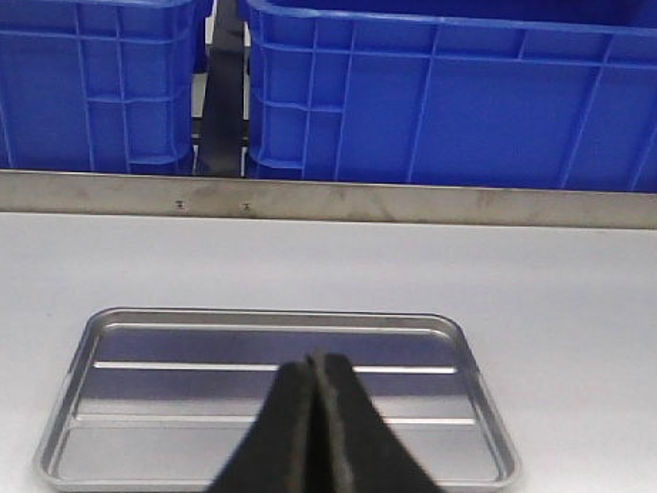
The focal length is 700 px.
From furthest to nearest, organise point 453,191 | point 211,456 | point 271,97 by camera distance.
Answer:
point 453,191 > point 271,97 > point 211,456

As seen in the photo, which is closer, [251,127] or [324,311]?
[324,311]

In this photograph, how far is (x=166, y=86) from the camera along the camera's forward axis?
1.769ft

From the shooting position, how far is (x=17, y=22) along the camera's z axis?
19.60 inches

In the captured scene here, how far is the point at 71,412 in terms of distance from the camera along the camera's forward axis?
0.372m

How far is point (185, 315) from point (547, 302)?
258mm

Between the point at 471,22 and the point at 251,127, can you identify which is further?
the point at 251,127

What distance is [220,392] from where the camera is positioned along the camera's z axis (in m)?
0.399

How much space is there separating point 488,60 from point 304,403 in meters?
0.492

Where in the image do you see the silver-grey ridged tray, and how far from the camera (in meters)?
(193, 391), 0.398 meters

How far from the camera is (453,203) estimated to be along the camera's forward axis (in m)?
0.609

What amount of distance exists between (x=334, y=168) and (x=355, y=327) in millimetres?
179

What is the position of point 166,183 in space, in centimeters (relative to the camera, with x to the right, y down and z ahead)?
(-13.5, -5.3, 57.8)

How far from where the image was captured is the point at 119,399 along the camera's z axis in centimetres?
38.6

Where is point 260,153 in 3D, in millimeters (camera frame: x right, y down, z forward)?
(-58, -79, 589)

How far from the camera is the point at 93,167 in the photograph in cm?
57.4

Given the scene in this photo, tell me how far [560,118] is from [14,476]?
47.0cm

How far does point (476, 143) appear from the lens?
590 mm
